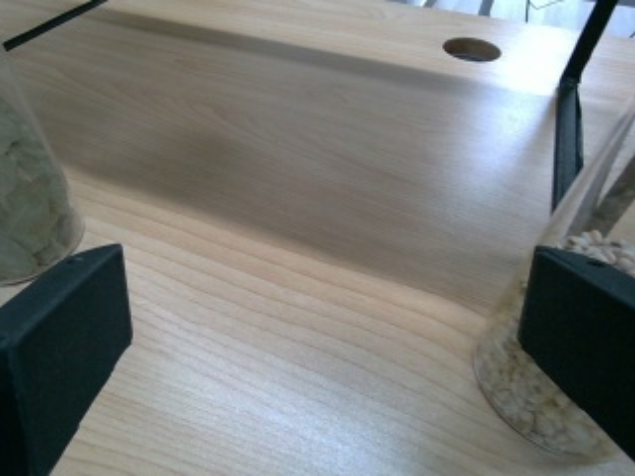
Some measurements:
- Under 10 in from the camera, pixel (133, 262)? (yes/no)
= Yes
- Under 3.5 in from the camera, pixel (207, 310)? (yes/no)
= No
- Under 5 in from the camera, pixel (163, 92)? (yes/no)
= No
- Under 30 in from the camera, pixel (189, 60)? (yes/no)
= Yes
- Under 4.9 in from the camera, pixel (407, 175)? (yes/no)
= No
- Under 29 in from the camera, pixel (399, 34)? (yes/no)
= Yes
